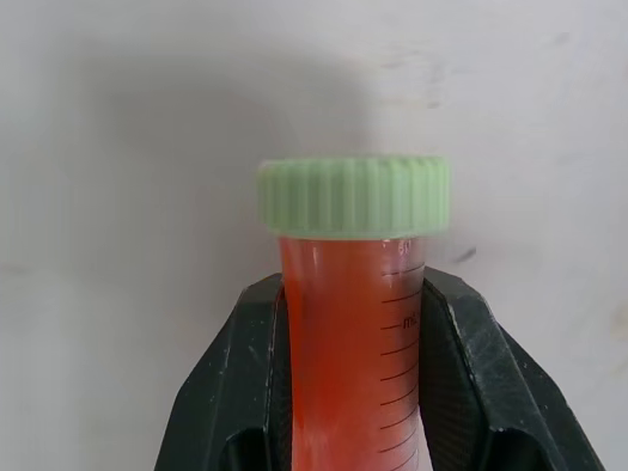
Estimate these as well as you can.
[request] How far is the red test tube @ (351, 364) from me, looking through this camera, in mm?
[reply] 80
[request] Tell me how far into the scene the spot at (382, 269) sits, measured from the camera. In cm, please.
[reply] 7.8
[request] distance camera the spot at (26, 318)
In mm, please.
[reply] 112
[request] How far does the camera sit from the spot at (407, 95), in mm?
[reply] 108
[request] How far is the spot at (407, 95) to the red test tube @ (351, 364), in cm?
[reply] 6.3
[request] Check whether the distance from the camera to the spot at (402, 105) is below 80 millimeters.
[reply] No
